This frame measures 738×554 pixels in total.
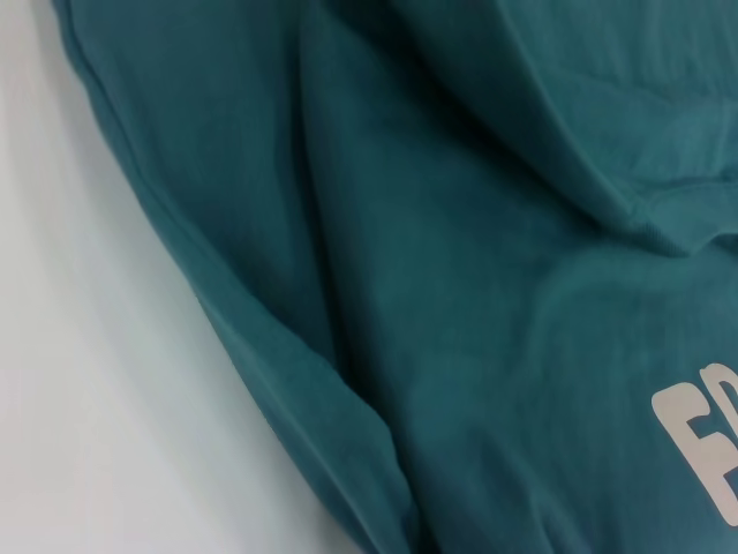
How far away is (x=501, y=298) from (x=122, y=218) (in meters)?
0.12

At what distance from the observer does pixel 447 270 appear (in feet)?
0.74

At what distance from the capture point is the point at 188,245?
19.0 cm

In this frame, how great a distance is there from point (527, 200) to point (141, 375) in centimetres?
14.5

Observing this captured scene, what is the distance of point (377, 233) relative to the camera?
0.697 ft

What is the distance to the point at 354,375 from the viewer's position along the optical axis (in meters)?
0.21

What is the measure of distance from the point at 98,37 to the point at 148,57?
0.043ft

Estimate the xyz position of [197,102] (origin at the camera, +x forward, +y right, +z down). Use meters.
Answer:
(0.200, -0.046, -0.051)

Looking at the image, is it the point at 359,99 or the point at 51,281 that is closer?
the point at 51,281

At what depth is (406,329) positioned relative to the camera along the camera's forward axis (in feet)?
0.69

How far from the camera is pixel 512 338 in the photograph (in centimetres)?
23.2

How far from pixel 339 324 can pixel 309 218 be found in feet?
0.11

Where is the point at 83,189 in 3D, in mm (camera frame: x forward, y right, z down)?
(182, -71, -23)

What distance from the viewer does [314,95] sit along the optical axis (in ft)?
0.70

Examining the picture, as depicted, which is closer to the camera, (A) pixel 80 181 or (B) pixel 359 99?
(A) pixel 80 181

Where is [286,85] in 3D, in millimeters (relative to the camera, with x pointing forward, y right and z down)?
(214, -23, -59)

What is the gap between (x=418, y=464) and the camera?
0.20m

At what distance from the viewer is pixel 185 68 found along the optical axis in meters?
0.20

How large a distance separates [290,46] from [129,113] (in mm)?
55

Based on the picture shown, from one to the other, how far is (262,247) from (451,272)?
0.210 ft
